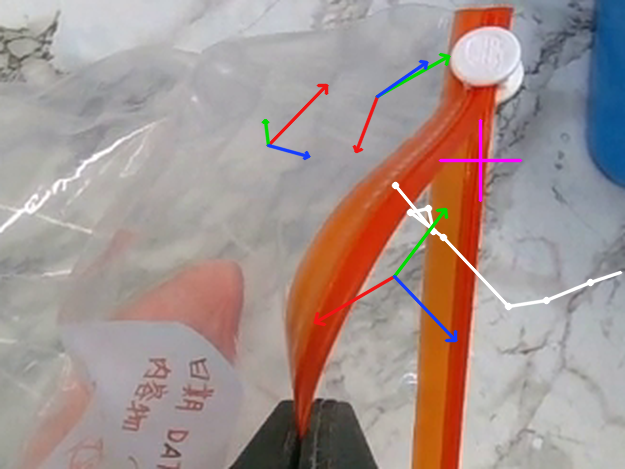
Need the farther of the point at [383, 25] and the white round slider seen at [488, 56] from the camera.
I think the point at [383, 25].
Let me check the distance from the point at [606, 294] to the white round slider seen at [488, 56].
Roughly 11.2 in in a straight line.
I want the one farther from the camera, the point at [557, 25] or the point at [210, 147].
That would be the point at [557, 25].
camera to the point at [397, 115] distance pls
Estimated at 16.1 in.
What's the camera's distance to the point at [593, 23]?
Somewhere near 19.0 in.
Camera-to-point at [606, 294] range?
Roughly 16.7 in.
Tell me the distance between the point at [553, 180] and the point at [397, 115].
They're about 3.7 in apart.
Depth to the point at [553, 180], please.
Roughly 17.1 in.
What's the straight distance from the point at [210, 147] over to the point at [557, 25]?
My estimate is 8.8 in.
